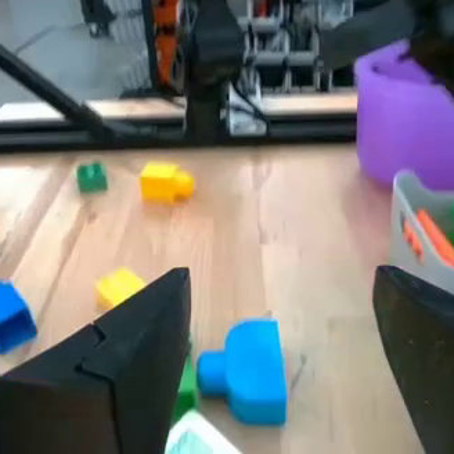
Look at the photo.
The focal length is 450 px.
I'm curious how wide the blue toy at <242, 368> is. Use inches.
2.2
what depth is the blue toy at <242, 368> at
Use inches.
11.5
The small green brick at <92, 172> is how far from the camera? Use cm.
52.8
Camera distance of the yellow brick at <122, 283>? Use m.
0.373
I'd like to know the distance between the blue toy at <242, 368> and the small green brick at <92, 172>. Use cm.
32.8
